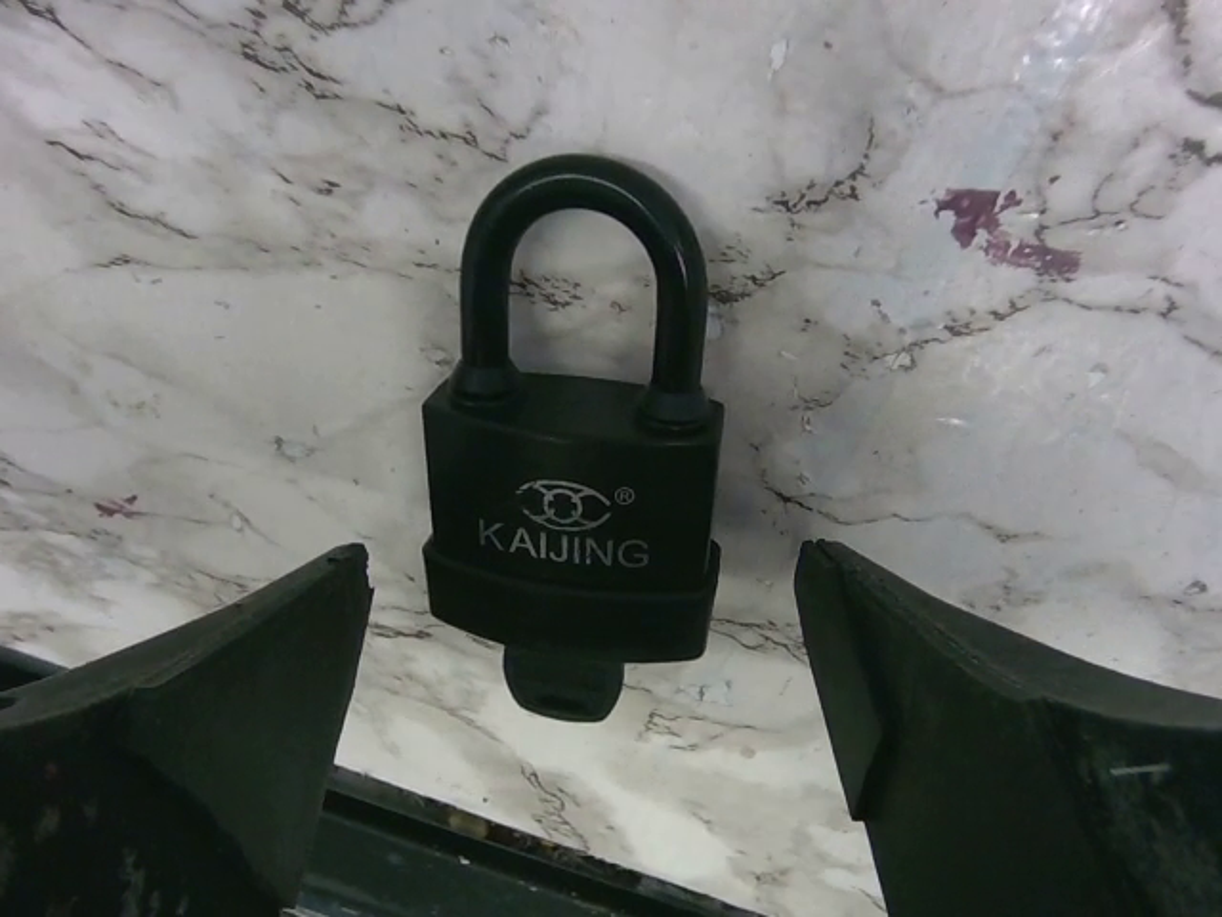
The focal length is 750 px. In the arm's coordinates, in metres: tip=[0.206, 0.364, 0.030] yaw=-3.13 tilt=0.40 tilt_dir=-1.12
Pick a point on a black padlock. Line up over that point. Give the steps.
Black padlock: at (575, 554)
Spot straight below the gripper: (587, 562)
Error right in the image ≈ 0.001 m
Error up in the image ≈ 0.010 m
Image right, in the arm's axes = (cos(yaw), sin(yaw)) = (cos(-3.13), sin(-3.13)) = (-1.000, -0.012)
Image up, in the arm's axes = (-sin(yaw), cos(yaw)) = (0.012, -1.000)
Move = error right × image right + error up × image up = 0.001 × (-1.000, -0.012) + 0.010 × (0.012, -1.000) = (-0.001, -0.010) m
New position = tip + move = (0.206, 0.364) + (-0.001, -0.010) = (0.205, 0.354) m
Distance to move = √((-0.001)² + (-0.010)²) = 0.010 m
Lined up already (within 0.02 m)? 0.010 < 0.02, so yes
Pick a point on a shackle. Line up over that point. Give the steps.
Shackle: at (604, 186)
Spot straight below the gripper: (587, 562)
Error right in the image ≈ 0.006 m
Error up in the image ≈ 0.071 m
Image right, in the arm's axes = (cos(yaw), sin(yaw)) = (cos(-3.13), sin(-3.13)) = (-1.000, -0.012)
Image up, in the arm's axes = (-sin(yaw), cos(yaw)) = (0.012, -1.000)
Move = error right × image right + error up × image up = 0.006 × (-1.000, -0.012) + 0.071 × (0.012, -1.000) = (-0.005, -0.071) m
New position = tip + move = (0.206, 0.364) + (-0.005, -0.071) = (0.201, 0.293) m
Distance to move = √((-0.005)² + (-0.071)²) = 0.071 m
Lined up already (within 0.02 m)? 0.071 ≥ 0.02, so no
